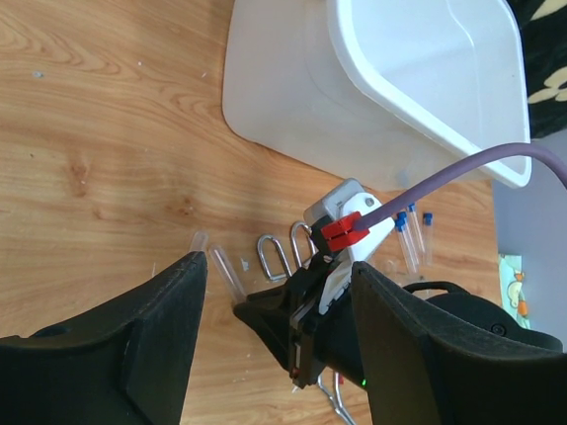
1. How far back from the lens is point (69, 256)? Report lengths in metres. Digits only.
0.280
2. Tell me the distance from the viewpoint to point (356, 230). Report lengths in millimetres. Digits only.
212
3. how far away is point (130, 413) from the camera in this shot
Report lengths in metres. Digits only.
0.076
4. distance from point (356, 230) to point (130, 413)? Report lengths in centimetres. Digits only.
15.6
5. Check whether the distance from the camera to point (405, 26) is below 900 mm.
yes
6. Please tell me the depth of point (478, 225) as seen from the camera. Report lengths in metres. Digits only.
0.744
